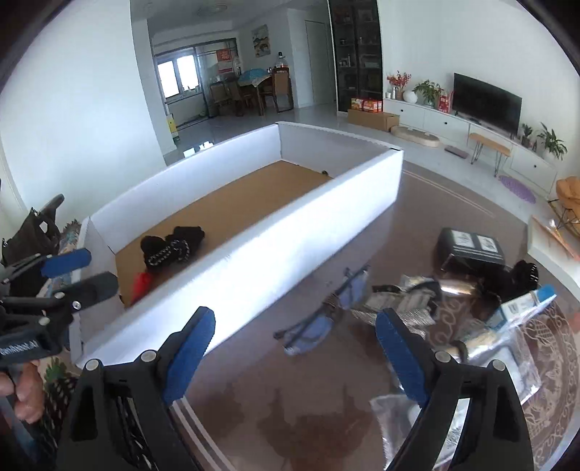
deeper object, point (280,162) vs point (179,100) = point (179,100)
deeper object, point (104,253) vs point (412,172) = point (412,172)
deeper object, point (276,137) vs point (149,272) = point (276,137)
